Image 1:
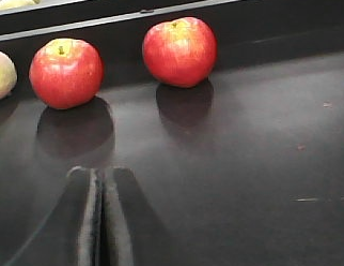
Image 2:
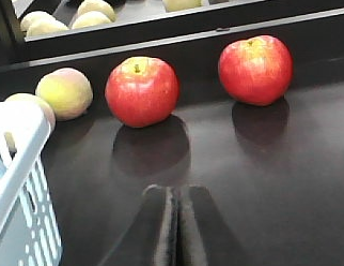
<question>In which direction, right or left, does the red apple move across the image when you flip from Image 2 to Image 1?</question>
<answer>left</answer>
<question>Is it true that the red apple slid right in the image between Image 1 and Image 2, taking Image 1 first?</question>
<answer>yes</answer>
